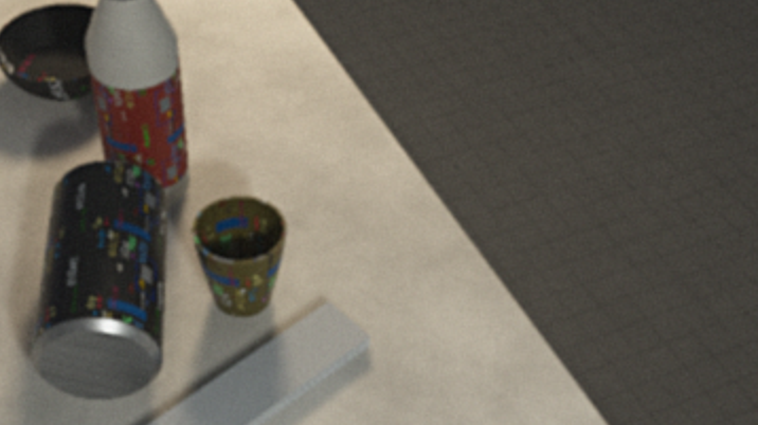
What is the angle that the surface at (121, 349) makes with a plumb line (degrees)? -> 0
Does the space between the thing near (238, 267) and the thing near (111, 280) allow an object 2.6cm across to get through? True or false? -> false
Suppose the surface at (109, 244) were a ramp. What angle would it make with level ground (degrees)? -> 12
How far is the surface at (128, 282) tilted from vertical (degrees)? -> 58
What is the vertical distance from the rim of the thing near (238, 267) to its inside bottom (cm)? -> 4.9
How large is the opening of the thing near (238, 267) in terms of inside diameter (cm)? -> 4.7
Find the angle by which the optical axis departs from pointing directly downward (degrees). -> 45
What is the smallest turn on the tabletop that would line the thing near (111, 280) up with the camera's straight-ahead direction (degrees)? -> 9
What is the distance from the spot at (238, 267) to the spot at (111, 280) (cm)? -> 6.7
